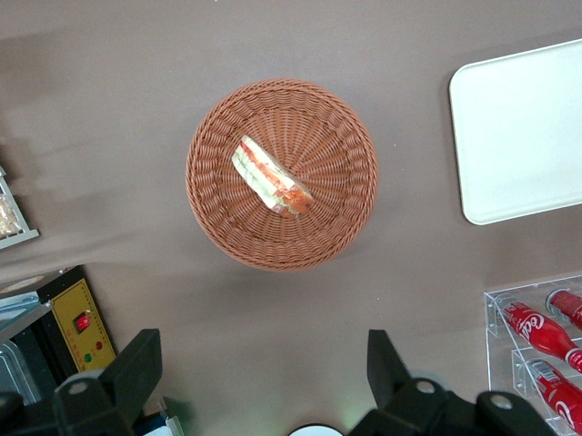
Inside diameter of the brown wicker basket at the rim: 273mm
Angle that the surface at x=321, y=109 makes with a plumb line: 30°
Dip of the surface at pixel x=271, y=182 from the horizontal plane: 47°
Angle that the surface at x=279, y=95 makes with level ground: 61°
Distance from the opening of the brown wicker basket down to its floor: 45mm
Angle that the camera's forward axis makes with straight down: 12°
